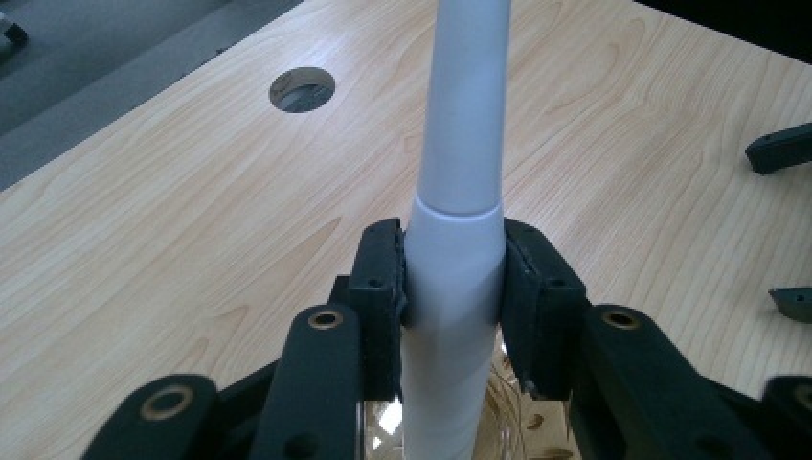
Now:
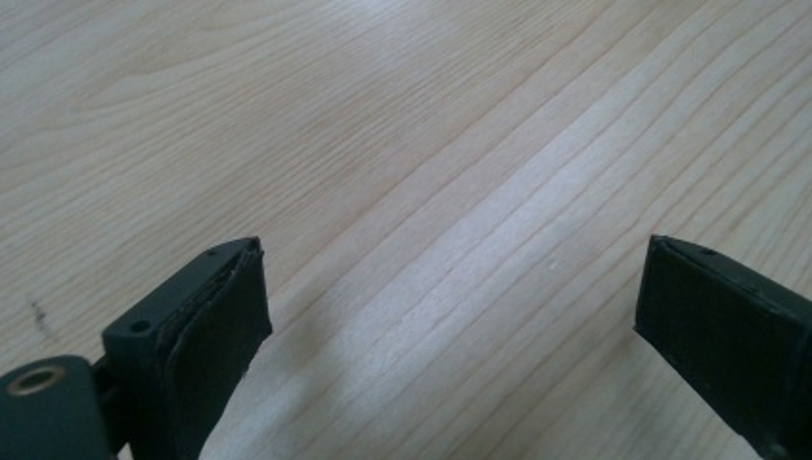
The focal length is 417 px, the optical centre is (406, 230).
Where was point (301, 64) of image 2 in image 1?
out of view
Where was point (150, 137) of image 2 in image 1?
out of view
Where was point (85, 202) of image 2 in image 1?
out of view
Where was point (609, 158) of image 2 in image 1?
out of view
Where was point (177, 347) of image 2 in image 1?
on the gripper
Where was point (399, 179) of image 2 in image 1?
out of view
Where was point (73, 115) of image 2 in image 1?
out of view
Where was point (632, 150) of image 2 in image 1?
out of view
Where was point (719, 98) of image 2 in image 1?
out of view
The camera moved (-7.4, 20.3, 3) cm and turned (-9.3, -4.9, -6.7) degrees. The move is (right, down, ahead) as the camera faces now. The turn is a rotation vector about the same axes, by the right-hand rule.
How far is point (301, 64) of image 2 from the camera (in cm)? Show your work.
In image 1: out of view, so can't triangulate
Depth by eye: about 14.9 cm
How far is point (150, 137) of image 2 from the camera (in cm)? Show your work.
In image 1: out of view, so can't triangulate
Depth by eye: about 14.2 cm
